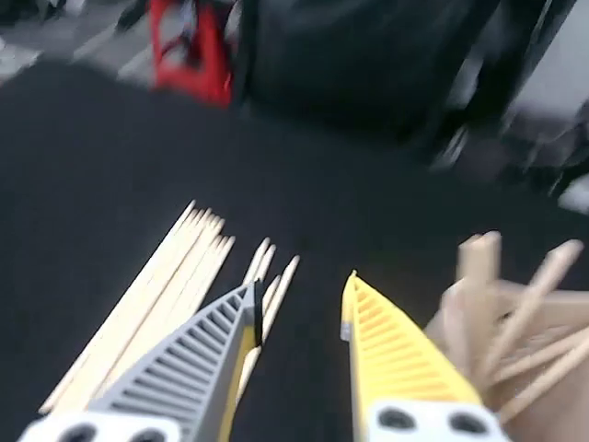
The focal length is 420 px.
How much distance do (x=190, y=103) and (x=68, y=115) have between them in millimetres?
129

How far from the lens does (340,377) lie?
0.999ft

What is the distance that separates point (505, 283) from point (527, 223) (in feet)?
0.263

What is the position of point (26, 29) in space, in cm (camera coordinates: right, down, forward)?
(-109.0, -78.7, 176.2)

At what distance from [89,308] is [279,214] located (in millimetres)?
176

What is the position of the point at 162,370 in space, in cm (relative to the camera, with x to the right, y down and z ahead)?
(-2.6, 3.3, 8.8)

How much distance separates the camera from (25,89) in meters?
0.469

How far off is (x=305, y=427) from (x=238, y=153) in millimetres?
265

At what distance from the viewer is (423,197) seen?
0.420 meters

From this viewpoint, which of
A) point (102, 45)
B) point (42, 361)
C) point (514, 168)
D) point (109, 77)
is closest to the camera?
point (42, 361)

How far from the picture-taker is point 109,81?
0.490 metres

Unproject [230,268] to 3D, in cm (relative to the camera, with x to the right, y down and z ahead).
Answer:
(-4.6, 4.5, 35.3)

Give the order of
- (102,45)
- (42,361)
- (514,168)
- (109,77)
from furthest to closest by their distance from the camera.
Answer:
1. (102,45)
2. (514,168)
3. (109,77)
4. (42,361)

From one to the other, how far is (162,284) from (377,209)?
8.27 inches

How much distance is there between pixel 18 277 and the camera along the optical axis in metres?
0.334

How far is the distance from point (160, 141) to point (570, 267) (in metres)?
0.413

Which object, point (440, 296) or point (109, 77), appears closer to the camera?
point (440, 296)

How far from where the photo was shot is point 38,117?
44.4 cm

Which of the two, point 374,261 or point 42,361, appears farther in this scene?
point 374,261

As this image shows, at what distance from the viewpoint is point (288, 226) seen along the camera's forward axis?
0.385 metres

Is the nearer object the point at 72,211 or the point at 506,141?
the point at 72,211

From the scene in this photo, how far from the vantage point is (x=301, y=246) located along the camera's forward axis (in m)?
0.372

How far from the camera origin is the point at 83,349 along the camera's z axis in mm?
304
